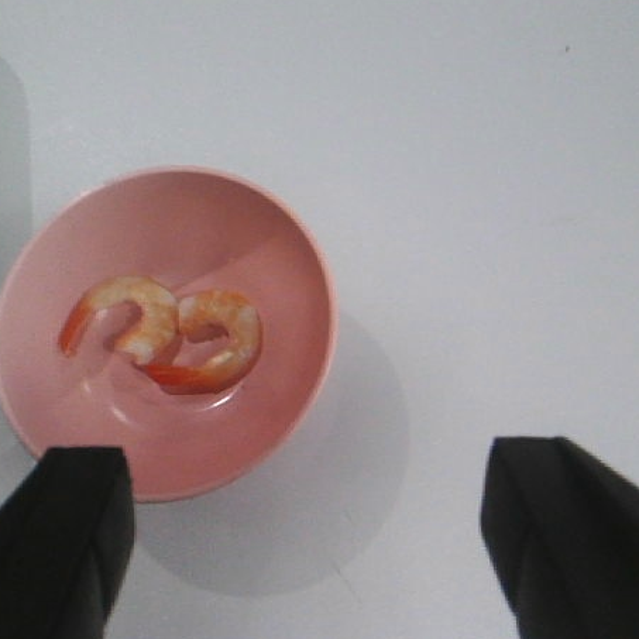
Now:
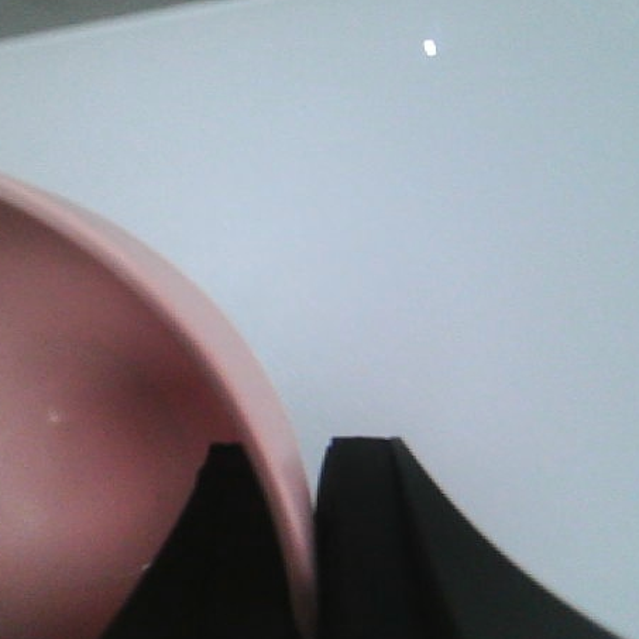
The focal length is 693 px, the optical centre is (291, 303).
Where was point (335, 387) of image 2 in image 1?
[61, 52]
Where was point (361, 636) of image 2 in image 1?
on the gripper
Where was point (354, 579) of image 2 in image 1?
on the gripper
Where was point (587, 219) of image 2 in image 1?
out of view
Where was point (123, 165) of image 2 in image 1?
out of view
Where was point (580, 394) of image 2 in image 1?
[269, 42]
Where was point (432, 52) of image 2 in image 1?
out of view
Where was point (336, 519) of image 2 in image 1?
on the gripper
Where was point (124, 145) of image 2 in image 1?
out of view
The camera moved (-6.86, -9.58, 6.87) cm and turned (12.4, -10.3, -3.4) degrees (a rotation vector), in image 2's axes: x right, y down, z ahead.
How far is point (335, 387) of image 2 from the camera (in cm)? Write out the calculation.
In image 1: (61, 52)
Lens distortion: small
With the camera's turn undone = (61, 52) rotated by (-12.4, 10.3, 3.4) degrees = (211, 210)
Shift in y = 210 - 387 = -177 px
Pixels from centre = 210 - 303 = -93 px
Depth = (focal length * move down - pixels from centre * move ahead) / shift = (693 * (-9.58) - (-93) * 6.87) / (-177) = (-6638.94 - (-638.91)) / (-177) = -6000.03 / (-177) = 33.9 cm
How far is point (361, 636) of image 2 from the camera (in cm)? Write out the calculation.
In image 1: it moves with the camera, so can't triangulate
Estimated depth: about 7.1 cm
